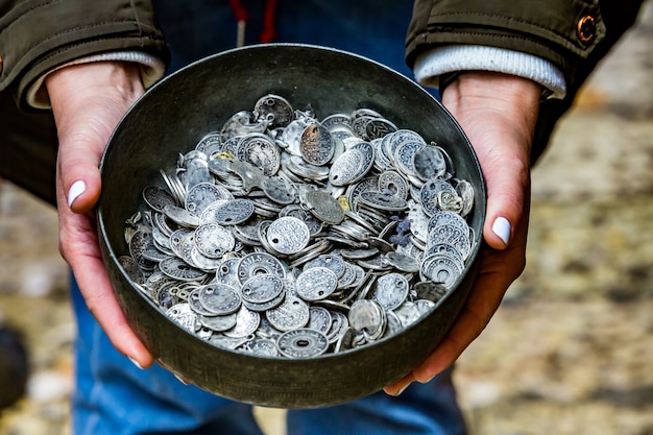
Report the depth value at the tarnished coin at (303, 343). (Unit: cm) Round it.
Answer:
Roughly 65 cm.
Based on this photo, what's the distance between the metal bowl at (208, 113) and the tarnished coin at (303, 343), in cm? Round it.
Answer:
Around 17 cm, point to point.
Tell me how far it is between point (456, 223) and point (28, 103). (Unit: cm) Round it.
Answer:
roughly 27 cm
Work out how far point (456, 223) is from the camera's viewpoint. (Unit: cm) Round it.
Answer:
Maybe 69 cm.
Depth to the metal bowl at (208, 113), please. (Unit: cm) Round it.
Answer:
It's about 75 cm away.
